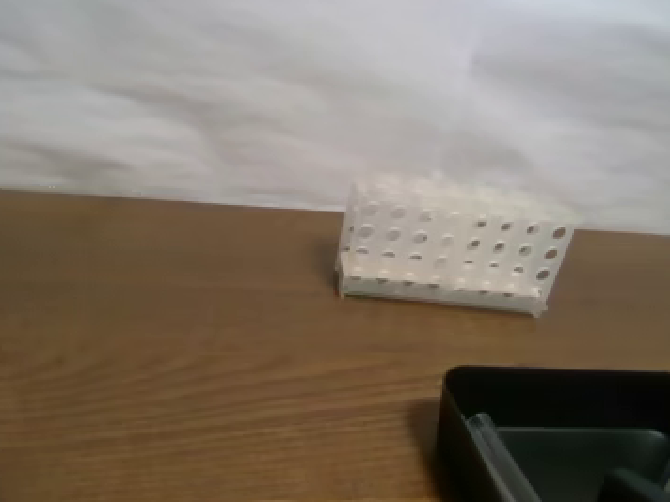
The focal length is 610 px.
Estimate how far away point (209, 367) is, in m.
0.408
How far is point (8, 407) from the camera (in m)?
0.353
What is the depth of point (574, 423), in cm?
39.2
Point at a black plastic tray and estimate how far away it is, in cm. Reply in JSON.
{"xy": [542, 427], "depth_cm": 38.9}
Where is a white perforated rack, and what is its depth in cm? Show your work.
Location: (446, 243)
Edge pixels: (342, 232), (563, 256)
Size in pixels = sqrt((563 - 342)^2 + (256 - 232)^2) = 222 px
True size ≈ 18.5 cm
Depth = focal length * true size / size in pixels = 610 * 18.5 / 222 = 50.8 cm
